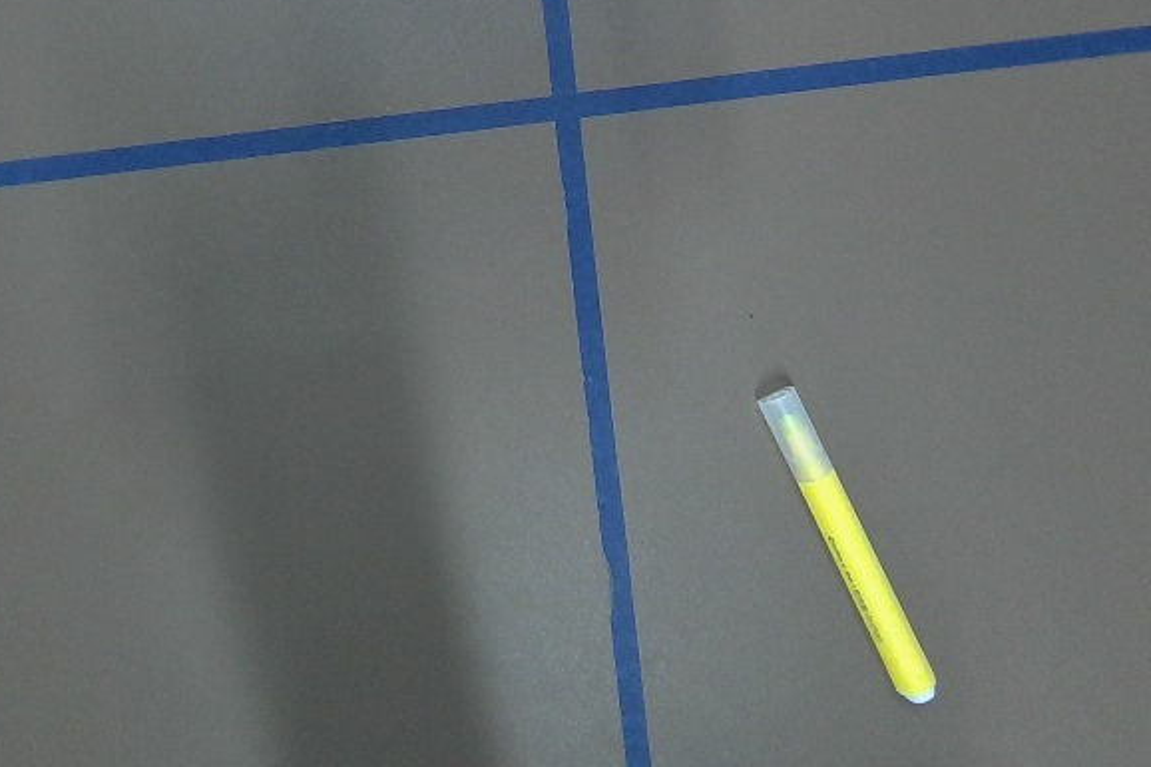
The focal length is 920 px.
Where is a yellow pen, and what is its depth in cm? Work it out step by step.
Location: (879, 606)
Endpoints: (775, 391), (924, 702)
Size in the image = √((924 - 775)² + (702 - 391)²) = 345 px
Actual size ≈ 13.5 cm
Distance = focal length · actual size / size in the image = 920 · 13.5 / 345 = 36.0 cm
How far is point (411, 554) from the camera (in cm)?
37.5
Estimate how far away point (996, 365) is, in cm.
36.7
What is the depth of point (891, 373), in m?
0.37
